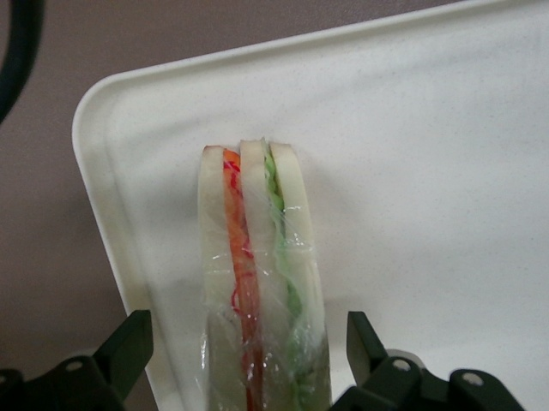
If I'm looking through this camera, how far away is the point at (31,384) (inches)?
Depth: 4.1 in.
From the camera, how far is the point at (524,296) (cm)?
It's 18.8 cm away.
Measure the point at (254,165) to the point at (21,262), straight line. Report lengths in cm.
Just about 16.3 cm.
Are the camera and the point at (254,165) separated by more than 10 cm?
Yes.
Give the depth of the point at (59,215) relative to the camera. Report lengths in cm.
Approximately 19.5 cm.
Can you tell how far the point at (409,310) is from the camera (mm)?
Looks like 194 mm.
